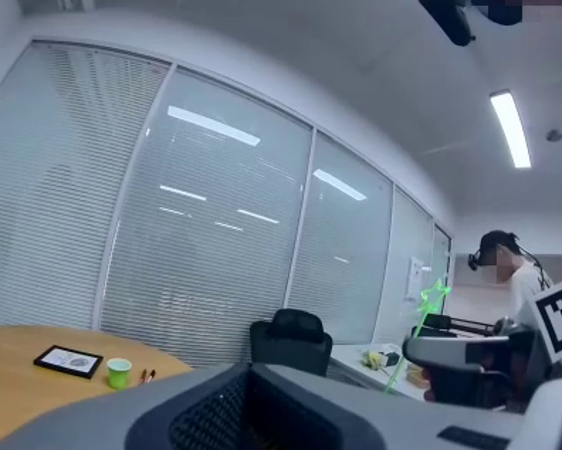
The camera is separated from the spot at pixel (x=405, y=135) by 2.551 meters.
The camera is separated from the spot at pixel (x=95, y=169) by 0.871 meters.
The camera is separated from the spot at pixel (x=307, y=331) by 1.157 meters.
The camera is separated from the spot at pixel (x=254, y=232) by 1.312 meters.
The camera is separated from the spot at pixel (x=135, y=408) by 0.045 meters.
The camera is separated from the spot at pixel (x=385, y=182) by 2.184 meters.
